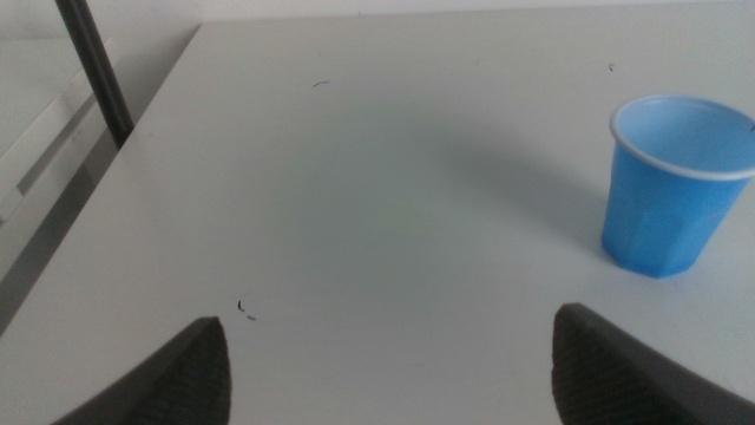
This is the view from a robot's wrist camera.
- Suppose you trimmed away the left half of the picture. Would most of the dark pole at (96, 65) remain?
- No
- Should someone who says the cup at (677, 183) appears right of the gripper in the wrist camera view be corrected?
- No
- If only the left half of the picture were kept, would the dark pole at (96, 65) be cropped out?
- No
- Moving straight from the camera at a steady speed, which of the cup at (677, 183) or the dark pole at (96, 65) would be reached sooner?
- The cup
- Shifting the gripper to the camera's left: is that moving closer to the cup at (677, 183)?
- No
